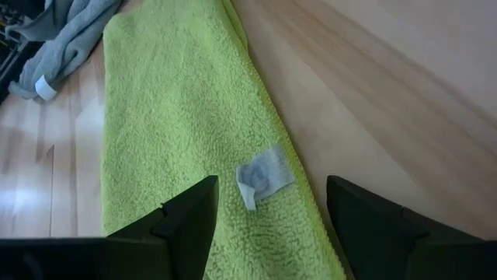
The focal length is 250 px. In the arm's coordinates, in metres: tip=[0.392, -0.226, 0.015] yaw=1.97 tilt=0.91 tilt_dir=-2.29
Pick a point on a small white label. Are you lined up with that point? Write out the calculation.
Small white label: pixel (262, 174)
Where the gripper would land if it went straight down: (279, 189)
Offset right in the image ≈ -0.008 m
Offset up in the image ≈ 0.009 m
Image right, in the arm's axes = (cos(yaw), sin(yaw)) = (cos(1.97), sin(1.97)) = (-0.389, 0.921)
Image up, in the arm's axes = (-sin(yaw), cos(yaw)) = (-0.921, -0.389)
Move = offset right · image right + offset up · image up = -0.008 · (-0.389, 0.921) + 0.009 · (-0.921, -0.389) = (-0.005, -0.011) m
Target = tip + move = (0.392, -0.226) + (-0.005, -0.011) = (0.387, -0.237) m
Length of the move = √((-0.005)² + (-0.011)²) = 0.012 m
Lined up (within 0.02 m)? 0.012 < 0.02, so yes
